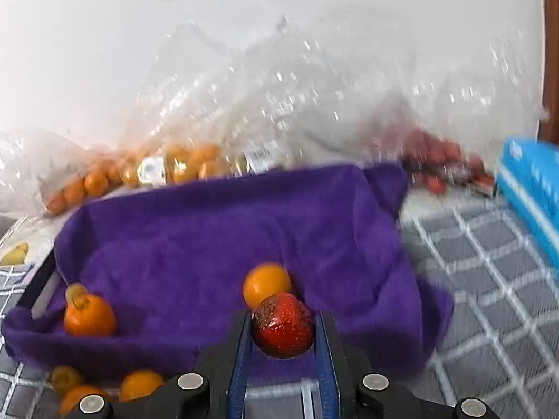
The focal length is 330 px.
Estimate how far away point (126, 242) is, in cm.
32.7
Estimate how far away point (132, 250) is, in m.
0.31
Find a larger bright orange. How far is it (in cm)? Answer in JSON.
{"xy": [266, 279], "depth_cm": 21.8}
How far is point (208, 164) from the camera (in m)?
0.40
